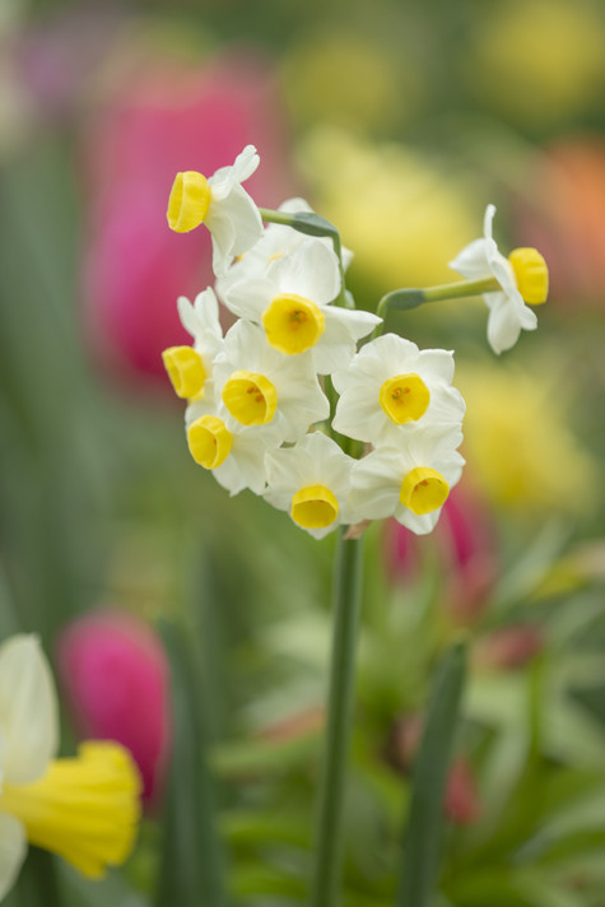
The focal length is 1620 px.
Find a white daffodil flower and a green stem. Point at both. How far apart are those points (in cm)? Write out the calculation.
White daffodil flower: pixel (303, 307), depth ~ 37.8 cm
Green stem: pixel (433, 296), depth ~ 41.2 cm
Gap across the image ~ 3.4 cm
Depth gap = 41.2 - 37.8 = 3.4 cm
Distance = sqrt(gap across the image**2 + depth gap**2) = sqrt(3.4**2 + 3.4**2) = 4.8 cm
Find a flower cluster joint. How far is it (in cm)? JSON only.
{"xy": [306, 375], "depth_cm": 38.2}
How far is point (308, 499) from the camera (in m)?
0.382
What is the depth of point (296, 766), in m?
0.616
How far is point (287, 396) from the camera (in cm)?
38.1
